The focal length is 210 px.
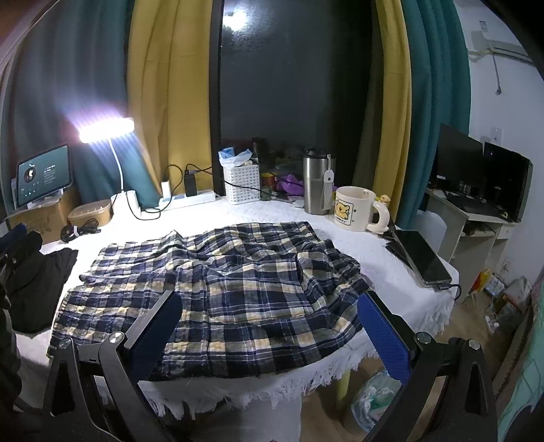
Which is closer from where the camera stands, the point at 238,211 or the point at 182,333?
the point at 182,333

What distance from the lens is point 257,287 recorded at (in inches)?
9.55

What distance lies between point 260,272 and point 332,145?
664 millimetres

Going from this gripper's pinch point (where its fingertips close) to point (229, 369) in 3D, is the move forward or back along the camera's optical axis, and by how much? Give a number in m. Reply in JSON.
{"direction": "forward", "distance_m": 0.043}

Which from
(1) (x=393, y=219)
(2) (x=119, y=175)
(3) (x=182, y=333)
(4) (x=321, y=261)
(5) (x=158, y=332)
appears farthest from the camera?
(1) (x=393, y=219)

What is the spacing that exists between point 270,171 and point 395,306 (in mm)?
601

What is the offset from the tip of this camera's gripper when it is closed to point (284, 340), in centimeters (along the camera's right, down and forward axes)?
(1.3, 7.4, 6.5)

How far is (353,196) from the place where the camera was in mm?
494

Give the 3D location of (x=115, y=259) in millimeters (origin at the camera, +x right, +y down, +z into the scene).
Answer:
(-333, 57, 357)

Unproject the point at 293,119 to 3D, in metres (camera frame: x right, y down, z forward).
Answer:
(0.080, -0.400, 0.668)

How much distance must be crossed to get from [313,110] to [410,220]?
658 millimetres

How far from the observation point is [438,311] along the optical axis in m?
0.260

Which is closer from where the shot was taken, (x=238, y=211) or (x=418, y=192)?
(x=238, y=211)

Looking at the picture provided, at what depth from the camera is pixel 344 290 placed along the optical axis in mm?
238

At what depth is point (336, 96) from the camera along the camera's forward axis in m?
0.647

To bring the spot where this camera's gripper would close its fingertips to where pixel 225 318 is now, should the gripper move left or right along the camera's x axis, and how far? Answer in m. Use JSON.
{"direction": "left", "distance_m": 0.053}

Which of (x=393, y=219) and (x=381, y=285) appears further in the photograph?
(x=393, y=219)

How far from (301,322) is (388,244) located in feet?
0.920

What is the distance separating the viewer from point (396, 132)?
1.896 ft

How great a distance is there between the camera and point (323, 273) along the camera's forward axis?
25.9 centimetres

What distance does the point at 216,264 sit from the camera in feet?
1.105

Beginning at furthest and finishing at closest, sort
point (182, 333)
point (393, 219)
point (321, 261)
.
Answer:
point (393, 219), point (321, 261), point (182, 333)

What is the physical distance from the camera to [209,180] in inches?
26.35

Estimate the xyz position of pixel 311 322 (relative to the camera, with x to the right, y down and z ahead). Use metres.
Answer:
(0.042, 0.094, 0.203)

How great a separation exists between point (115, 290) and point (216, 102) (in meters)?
0.578

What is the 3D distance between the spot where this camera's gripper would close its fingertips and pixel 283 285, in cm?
13.1

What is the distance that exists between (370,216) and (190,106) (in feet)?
1.897
